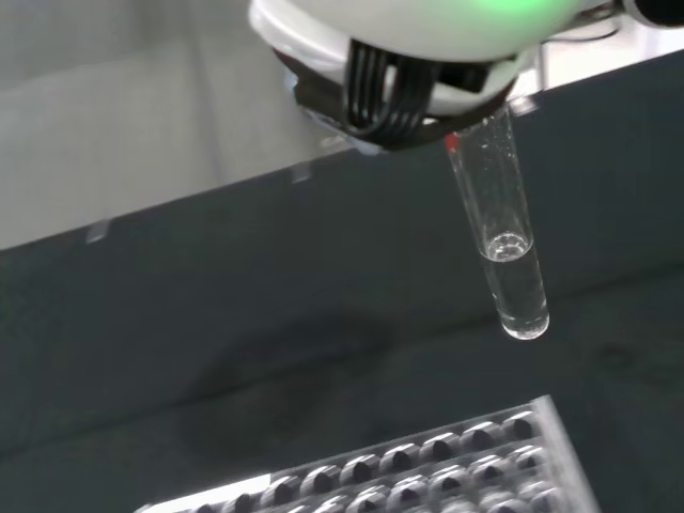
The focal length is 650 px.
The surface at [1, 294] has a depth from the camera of 74.2 centimeters.
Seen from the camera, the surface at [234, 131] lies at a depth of 113.2 centimeters.
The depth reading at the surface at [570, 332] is 50.9 centimeters.
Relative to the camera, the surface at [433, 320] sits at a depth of 55.3 centimeters.
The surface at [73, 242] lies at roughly 79.2 centimeters from the camera.
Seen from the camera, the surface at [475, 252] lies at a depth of 60.4 centimeters.
